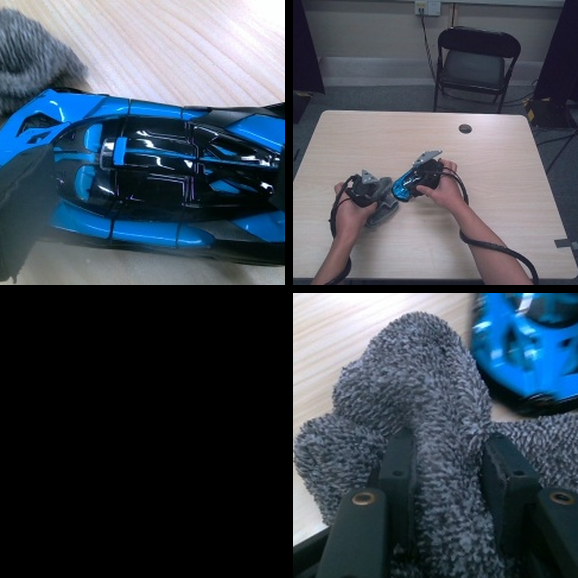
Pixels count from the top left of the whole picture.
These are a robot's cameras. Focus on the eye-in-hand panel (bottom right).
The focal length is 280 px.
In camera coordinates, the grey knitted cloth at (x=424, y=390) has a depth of 0.09 metres.
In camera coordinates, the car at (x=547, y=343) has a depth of 0.12 metres.
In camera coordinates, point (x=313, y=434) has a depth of 0.09 metres.
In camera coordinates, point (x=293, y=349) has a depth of 0.15 metres.
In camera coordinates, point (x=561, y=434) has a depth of 0.11 metres.
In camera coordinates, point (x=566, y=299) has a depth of 0.12 metres.
